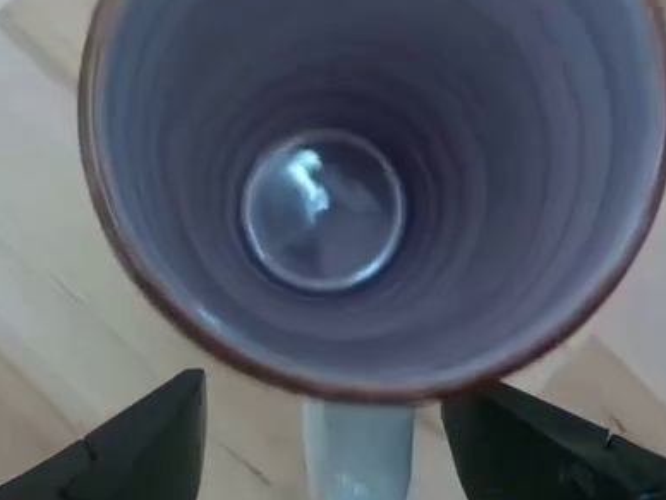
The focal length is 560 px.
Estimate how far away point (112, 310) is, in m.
0.184
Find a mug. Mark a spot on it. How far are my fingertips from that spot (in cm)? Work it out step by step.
Where the fingertips would meet: at (325, 386), depth ≈ 10.9 cm
Mug: at (359, 196), depth ≈ 16.5 cm
Forward = object depth − fingertip depth = 16.5 − 10.9 = 5.6 cm
Right of the fingertips ≈ 1.6 cm
Down from the fingertips ≈ -4.6 cm
Distance = √(forward² + right² + down²) = √(5.6² + 1.6² + (-4.6)²) = 7.4 cm
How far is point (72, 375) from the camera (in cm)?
18.3
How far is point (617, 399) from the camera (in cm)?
18.3
